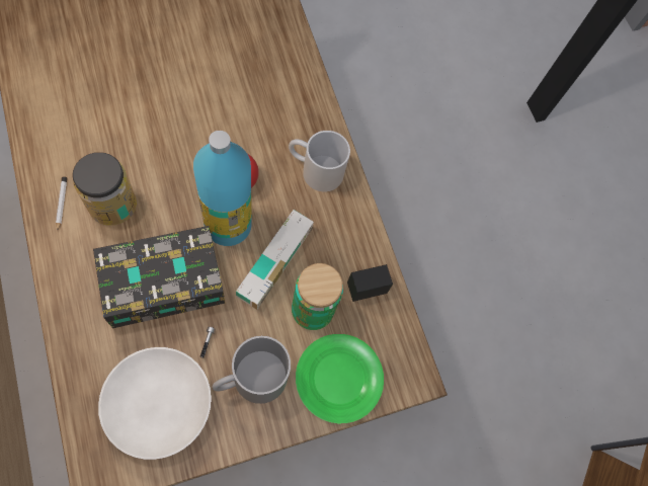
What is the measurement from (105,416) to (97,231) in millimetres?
338

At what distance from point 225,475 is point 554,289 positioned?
45.72 inches

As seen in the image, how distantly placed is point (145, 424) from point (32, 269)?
34.3cm

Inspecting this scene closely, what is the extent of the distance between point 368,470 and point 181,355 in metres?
0.932

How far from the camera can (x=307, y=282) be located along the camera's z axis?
40.37 inches

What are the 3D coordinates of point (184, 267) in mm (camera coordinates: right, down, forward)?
(-236, 42, 1098)

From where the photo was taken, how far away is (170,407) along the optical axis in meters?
1.080

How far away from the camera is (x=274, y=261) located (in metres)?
1.158

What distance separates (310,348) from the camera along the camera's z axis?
1.129 metres

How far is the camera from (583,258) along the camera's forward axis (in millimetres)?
2123

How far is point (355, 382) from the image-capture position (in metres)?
1.126

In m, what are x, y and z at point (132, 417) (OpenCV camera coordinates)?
(-0.316, 0.288, 1.068)

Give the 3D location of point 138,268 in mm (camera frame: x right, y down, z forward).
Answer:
(-312, 43, 1089)

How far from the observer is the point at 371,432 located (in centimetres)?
185.4

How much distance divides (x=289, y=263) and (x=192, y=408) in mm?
306

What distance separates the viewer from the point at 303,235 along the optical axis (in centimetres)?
118.2

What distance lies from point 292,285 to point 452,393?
3.060 feet

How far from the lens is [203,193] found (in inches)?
40.05

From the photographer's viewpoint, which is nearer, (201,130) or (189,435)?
(189,435)
